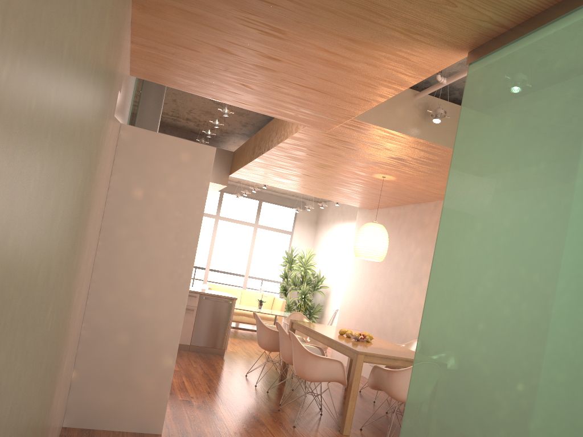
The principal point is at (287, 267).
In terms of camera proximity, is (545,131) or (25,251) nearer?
(25,251)

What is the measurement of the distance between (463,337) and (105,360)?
8.87ft

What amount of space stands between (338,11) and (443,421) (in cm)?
185

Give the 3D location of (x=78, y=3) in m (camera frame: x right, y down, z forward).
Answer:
(-0.45, -0.57, 1.09)

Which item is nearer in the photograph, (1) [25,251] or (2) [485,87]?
(1) [25,251]

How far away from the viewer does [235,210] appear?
1273cm

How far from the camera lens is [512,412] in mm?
1764

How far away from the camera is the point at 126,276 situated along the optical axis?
377 cm

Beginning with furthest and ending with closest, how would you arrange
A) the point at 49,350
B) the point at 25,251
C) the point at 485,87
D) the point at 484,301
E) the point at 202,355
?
1. the point at 202,355
2. the point at 485,87
3. the point at 484,301
4. the point at 49,350
5. the point at 25,251

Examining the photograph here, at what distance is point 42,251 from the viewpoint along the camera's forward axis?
4.07 ft

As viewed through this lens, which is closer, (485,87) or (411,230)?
(485,87)

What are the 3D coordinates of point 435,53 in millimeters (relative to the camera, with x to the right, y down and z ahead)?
(730, -1052, 2475)

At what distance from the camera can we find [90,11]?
1267 millimetres

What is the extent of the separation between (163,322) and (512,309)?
2.71 metres

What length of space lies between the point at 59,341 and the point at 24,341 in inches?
39.0

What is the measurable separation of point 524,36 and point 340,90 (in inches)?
51.3

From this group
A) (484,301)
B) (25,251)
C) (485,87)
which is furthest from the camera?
(485,87)

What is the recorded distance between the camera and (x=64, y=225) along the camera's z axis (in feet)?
5.12

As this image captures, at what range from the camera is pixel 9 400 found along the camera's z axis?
1.19 metres

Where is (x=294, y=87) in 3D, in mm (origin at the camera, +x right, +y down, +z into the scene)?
(41, -1175, 3280)

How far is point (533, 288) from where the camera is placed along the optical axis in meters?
1.77

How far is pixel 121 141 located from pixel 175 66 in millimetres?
745

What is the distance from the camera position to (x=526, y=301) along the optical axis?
179 centimetres
